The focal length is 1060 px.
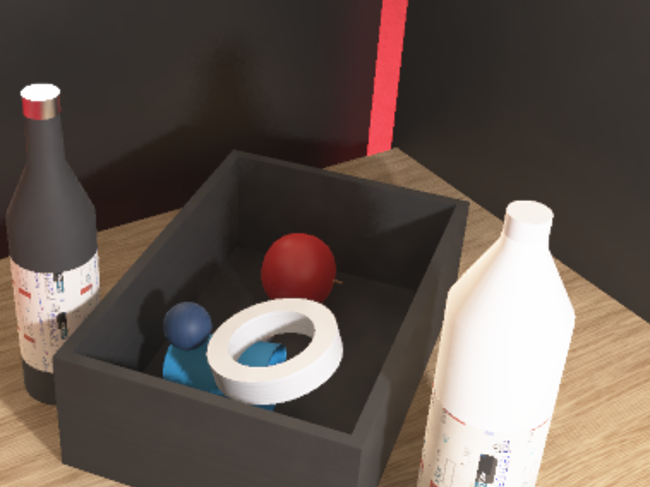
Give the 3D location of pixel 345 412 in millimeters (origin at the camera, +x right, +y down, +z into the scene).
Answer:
(19, 156, 988)

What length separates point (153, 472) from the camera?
0.876m

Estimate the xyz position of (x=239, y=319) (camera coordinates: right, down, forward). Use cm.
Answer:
(-7.5, 6.7, 92.9)

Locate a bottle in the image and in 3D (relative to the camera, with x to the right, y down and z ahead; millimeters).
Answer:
[493,400], at (116, 108, 745)

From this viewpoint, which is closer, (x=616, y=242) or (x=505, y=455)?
(x=505, y=455)

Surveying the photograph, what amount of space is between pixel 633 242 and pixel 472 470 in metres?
0.436

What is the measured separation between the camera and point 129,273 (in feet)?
3.104

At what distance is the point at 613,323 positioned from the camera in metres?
1.136

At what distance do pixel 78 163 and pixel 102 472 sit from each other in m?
0.469

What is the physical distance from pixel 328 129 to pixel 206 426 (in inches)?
27.79

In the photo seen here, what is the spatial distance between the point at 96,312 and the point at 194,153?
48.3cm

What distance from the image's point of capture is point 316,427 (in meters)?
0.800

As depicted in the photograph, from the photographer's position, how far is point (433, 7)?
1288mm

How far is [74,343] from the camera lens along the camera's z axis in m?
0.860

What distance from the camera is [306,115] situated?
1.423 meters

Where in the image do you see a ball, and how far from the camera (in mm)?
[187,326], 913 mm

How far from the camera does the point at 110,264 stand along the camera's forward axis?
1160 millimetres
